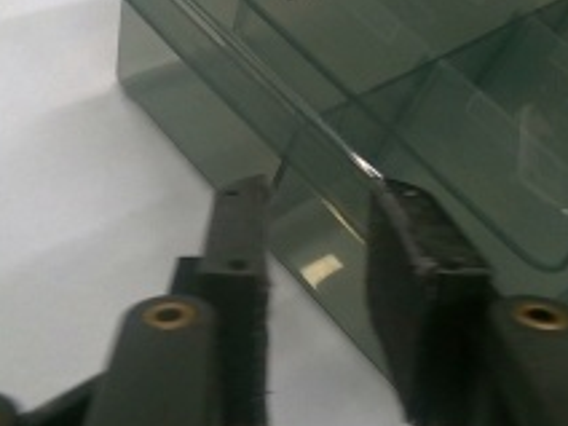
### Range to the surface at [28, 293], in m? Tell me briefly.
Seen from the camera, the surface at [28, 293] lies at a depth of 0.126 m.

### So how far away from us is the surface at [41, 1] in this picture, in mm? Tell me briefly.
The estimated depth of the surface at [41, 1] from the camera is 182 mm.

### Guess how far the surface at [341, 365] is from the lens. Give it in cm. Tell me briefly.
The z-distance from the camera to the surface at [341, 365] is 13.6 cm.

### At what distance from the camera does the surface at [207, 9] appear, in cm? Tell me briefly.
The estimated depth of the surface at [207, 9] from the camera is 13.4 cm.

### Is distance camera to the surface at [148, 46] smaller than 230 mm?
yes

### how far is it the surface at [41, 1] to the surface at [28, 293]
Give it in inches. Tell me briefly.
The distance separating the surface at [41, 1] and the surface at [28, 293] is roughly 4.1 in.

